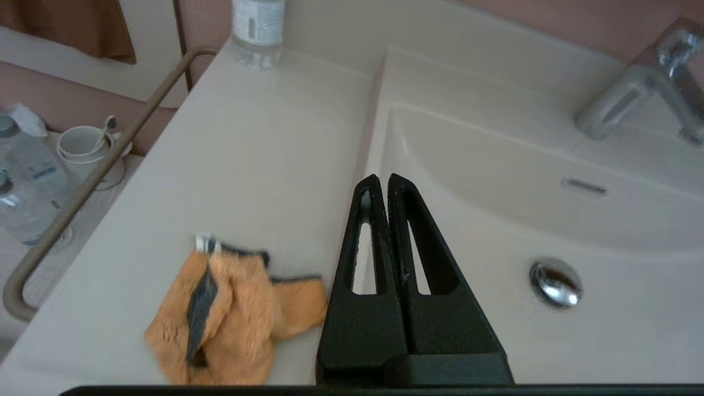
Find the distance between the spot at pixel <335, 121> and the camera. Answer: 46.8 centimetres or so.
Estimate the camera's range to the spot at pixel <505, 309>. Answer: 41.7 centimetres from the camera.
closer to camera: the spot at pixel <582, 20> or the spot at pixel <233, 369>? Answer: That would be the spot at pixel <233, 369>.
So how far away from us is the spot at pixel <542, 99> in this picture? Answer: 51.5 centimetres.
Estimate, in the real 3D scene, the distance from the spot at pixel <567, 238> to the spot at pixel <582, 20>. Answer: Best guess: 28.8 centimetres.
